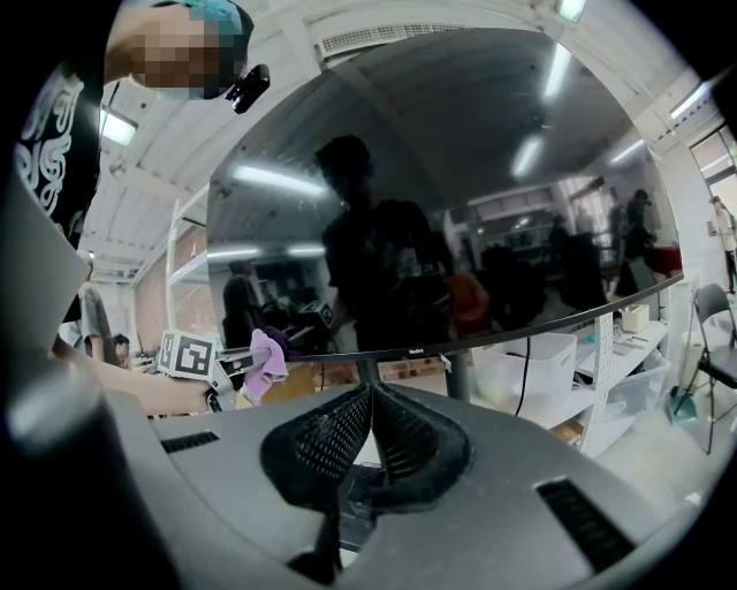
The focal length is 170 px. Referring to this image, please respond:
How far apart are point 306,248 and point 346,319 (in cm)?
14.9

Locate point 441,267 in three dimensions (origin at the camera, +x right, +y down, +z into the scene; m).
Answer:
(0.091, -0.042, 0.222)

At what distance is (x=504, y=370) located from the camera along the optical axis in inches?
19.42

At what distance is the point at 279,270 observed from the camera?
0.329 m

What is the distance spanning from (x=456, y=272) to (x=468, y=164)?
0.155m

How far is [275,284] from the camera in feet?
1.103

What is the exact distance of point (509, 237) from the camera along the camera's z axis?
184mm

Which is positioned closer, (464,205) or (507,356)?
(464,205)

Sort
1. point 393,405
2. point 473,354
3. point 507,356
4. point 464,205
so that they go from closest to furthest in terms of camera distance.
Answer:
point 393,405 → point 464,205 → point 507,356 → point 473,354

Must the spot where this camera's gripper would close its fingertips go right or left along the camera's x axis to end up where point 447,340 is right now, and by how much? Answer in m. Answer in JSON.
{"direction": "right", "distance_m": 0.110}

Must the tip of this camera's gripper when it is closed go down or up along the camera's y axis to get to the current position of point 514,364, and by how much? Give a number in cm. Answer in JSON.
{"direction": "down", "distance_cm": 15.9}

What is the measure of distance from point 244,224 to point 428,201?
1.418ft

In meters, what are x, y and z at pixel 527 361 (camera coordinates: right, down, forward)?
(0.282, 0.114, 0.244)

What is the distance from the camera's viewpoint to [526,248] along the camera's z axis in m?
0.176

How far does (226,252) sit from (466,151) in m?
0.600

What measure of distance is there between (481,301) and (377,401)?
0.188 metres

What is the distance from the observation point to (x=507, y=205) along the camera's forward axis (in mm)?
178

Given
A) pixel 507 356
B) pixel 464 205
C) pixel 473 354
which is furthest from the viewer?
pixel 473 354

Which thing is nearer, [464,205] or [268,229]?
[464,205]

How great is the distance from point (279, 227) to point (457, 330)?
14.86 inches

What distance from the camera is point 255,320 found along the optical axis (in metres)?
0.373

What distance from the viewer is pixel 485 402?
0.590 metres

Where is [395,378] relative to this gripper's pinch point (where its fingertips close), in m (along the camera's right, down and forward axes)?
(0.161, 0.505, 1.039)

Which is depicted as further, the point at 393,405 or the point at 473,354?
the point at 473,354

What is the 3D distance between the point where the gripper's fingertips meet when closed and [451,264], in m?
0.185

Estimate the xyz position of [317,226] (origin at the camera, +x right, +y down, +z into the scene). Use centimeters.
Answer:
(-10.0, -12.8, 28.6)

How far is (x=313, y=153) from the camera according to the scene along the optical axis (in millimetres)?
269
